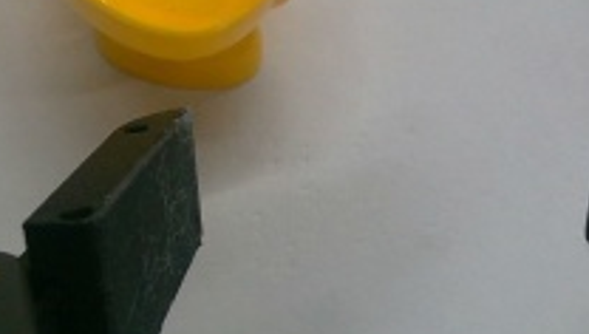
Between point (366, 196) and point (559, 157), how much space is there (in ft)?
0.235

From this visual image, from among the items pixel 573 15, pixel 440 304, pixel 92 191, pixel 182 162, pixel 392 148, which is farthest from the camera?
pixel 573 15

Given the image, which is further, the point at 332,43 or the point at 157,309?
the point at 332,43

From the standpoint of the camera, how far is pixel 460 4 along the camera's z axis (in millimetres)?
229

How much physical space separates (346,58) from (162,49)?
80mm

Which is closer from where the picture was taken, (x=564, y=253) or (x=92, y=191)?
(x=92, y=191)

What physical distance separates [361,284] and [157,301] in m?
0.089

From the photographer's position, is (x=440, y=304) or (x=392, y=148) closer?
(x=440, y=304)

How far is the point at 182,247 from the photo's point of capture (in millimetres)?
104

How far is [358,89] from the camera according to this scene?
20.4 cm

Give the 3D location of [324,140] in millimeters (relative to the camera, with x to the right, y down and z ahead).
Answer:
(10, -8, 192)

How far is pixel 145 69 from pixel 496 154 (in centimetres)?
11.4

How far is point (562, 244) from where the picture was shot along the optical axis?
187 mm

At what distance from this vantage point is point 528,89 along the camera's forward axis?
0.704ft

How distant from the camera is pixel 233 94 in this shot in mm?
196

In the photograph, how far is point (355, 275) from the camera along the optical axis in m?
0.173

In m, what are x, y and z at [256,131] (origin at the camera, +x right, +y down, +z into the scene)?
(-0.011, -0.011, 0.191)

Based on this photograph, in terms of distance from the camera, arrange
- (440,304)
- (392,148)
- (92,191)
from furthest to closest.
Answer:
(392,148) → (440,304) → (92,191)

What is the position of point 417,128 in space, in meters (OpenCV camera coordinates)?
(0.041, -0.013, 0.199)

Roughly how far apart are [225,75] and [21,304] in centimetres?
12.7

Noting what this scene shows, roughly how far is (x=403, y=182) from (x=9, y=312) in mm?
137

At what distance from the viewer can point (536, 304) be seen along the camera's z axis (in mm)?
176

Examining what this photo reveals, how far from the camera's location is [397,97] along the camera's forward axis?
8.04 inches
